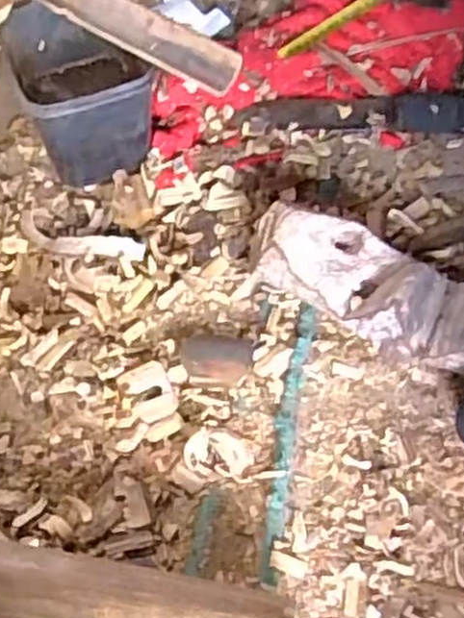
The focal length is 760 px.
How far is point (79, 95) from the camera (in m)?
0.61
